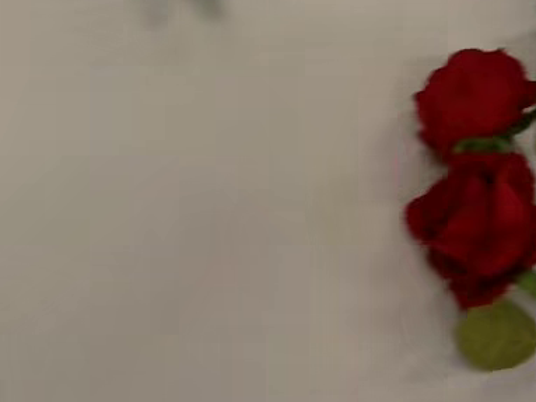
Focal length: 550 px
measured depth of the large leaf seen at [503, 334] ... 33 cm
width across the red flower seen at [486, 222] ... 8 cm
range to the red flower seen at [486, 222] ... 31 cm
